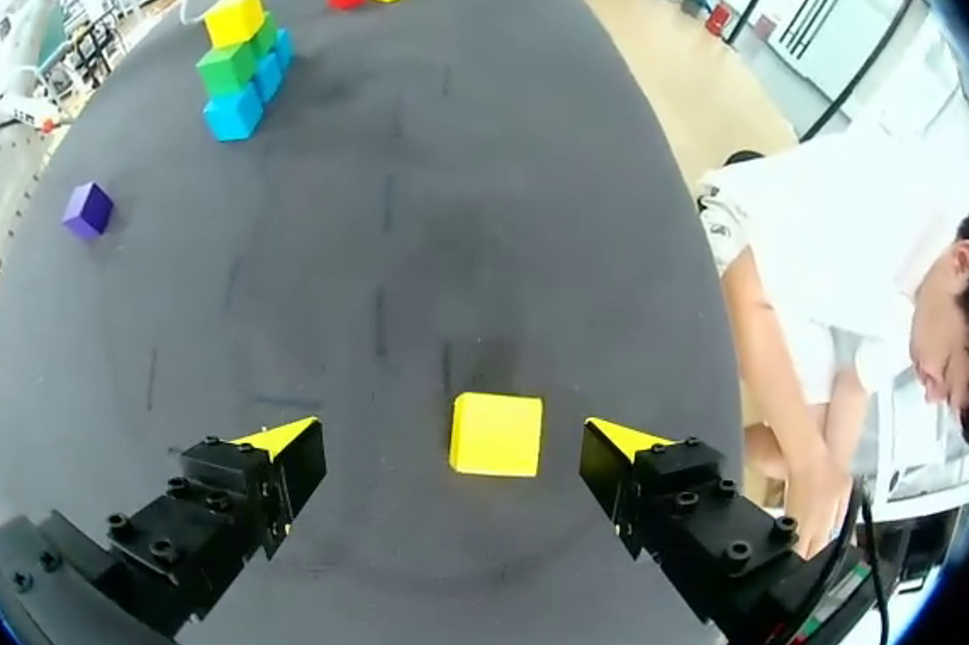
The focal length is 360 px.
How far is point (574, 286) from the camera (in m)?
0.182
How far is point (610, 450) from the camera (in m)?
0.087
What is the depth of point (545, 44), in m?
0.275
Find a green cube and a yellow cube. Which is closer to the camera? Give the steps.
Green cube: at (226, 68), depth ≈ 15.2 cm
Yellow cube: at (494, 428), depth ≈ 12.3 cm
Compare the depths: 12.3 < 15.2
Answer: yellow cube
